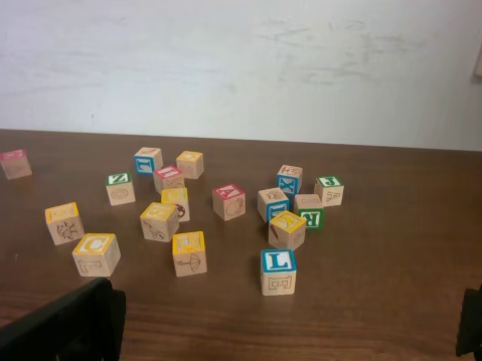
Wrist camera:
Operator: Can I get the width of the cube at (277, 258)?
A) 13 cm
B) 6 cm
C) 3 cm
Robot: C
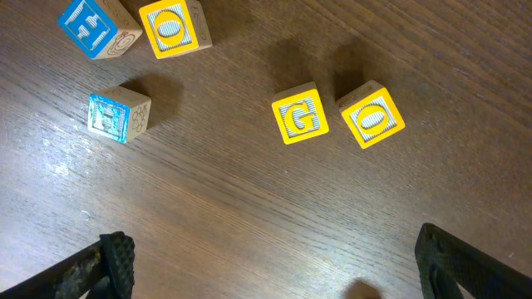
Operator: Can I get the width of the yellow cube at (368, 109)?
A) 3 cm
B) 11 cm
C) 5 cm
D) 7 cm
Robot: A
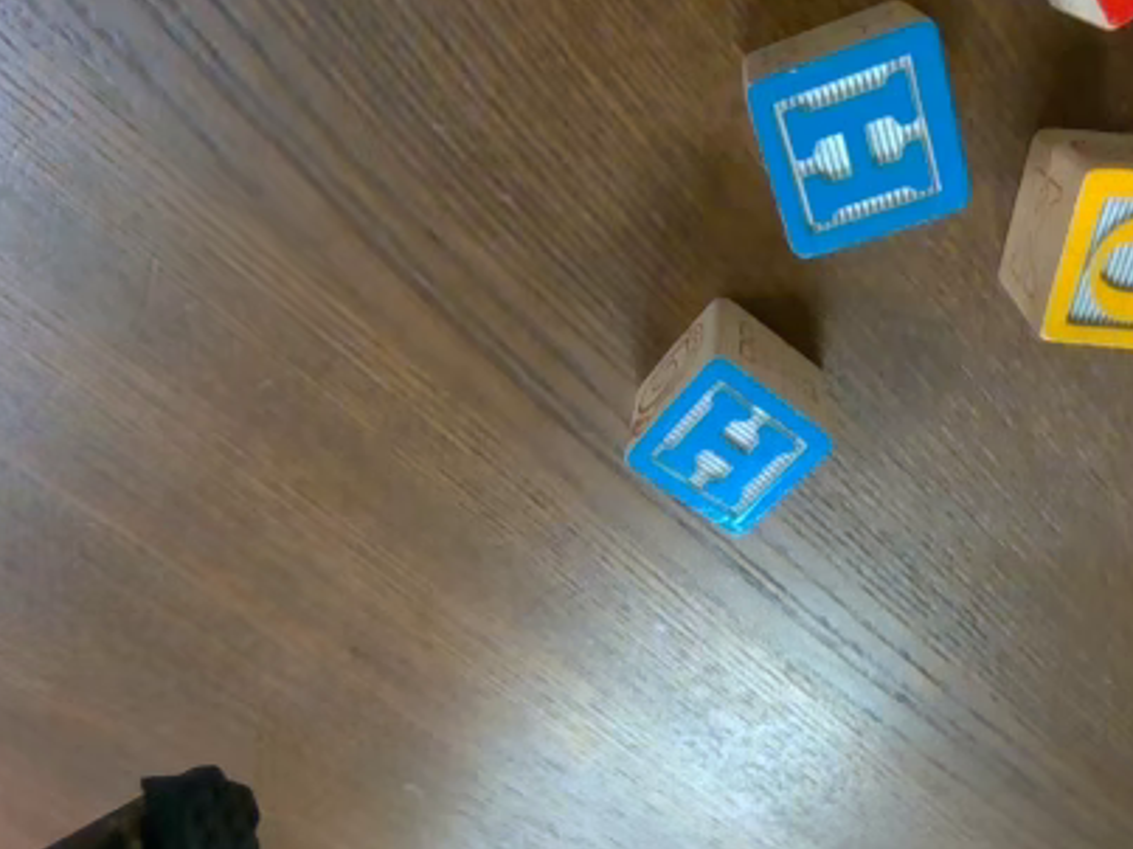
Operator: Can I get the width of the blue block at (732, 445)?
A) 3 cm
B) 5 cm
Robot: A
